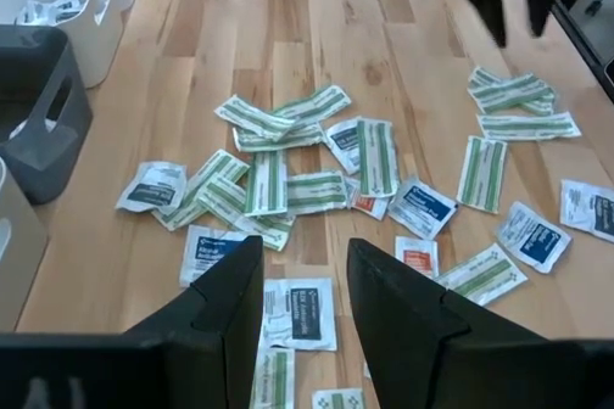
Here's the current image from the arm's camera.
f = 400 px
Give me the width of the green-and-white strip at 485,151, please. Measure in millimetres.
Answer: 36 mm
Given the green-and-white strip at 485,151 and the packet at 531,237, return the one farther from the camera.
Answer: the green-and-white strip
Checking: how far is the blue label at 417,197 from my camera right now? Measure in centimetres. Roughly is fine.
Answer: 34 cm
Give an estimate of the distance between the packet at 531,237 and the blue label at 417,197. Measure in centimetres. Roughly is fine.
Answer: 10 cm
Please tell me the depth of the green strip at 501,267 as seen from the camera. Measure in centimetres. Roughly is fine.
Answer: 31 cm
